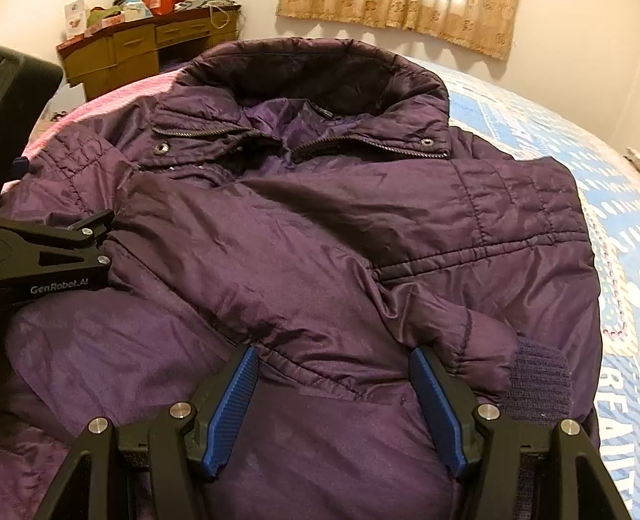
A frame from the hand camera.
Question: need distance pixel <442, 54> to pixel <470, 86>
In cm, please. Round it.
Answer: 117 cm

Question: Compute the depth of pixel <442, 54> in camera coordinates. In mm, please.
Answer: 1445 mm

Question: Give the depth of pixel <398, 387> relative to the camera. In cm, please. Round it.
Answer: 10 cm

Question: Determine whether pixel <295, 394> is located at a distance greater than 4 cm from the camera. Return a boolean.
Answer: true

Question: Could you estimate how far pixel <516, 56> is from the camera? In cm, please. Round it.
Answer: 124 cm

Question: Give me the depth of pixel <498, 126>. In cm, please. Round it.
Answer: 40 cm

